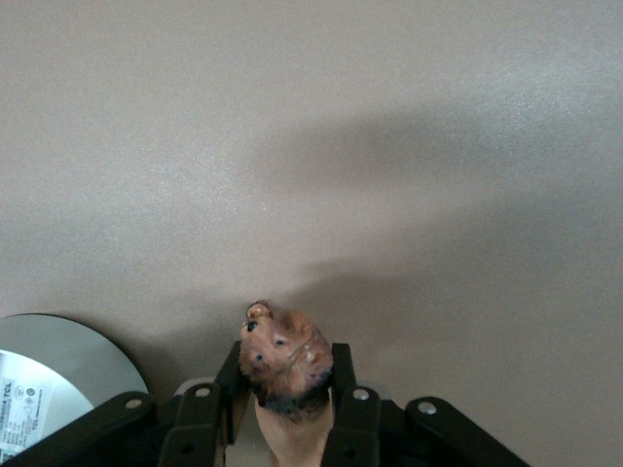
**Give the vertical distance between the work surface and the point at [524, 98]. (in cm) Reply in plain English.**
It's 0.0 cm up.

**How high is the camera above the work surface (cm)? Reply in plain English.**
It's 18.5 cm up.

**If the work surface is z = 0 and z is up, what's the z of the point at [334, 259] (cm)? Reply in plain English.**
Its height is 0.0 cm.

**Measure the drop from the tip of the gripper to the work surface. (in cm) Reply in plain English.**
The drop is 3.4 cm.

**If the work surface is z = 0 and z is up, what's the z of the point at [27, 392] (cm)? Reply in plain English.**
It's 3.6 cm up.

